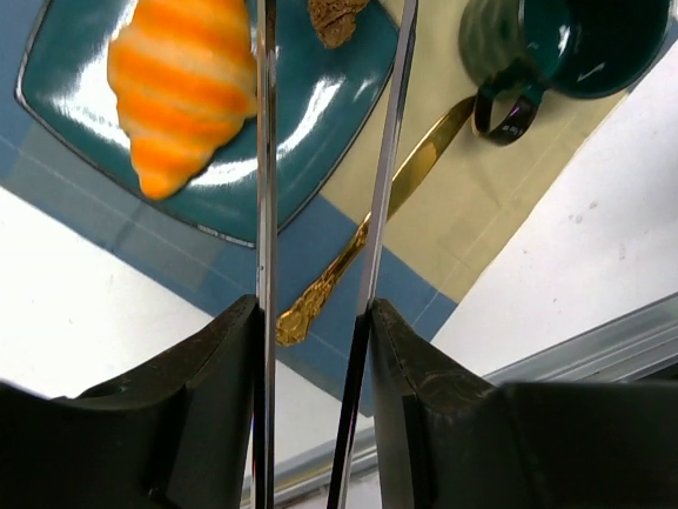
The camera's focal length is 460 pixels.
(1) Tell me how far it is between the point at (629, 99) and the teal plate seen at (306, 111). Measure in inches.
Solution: 9.7
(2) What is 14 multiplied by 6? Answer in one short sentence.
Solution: 14 multiplied by 6 is 84.
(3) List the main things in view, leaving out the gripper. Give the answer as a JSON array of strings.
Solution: ["teal plate", "orange and cream striped bread-like item", "brown lumpy item", "gold knife", "dark green mug", "blue and tan cloth", "white table surface", "grey metal rail"]
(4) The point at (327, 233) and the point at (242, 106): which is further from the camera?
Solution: point at (327, 233)
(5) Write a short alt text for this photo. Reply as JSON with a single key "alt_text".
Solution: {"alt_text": "A gripper above a table setting with food on a dark plate, a knife and a mug on a cloth"}
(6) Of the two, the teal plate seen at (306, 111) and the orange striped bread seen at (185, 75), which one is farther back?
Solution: teal plate
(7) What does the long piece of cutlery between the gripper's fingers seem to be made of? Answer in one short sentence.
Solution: It seems to be made of shiny gold-coloured metal.
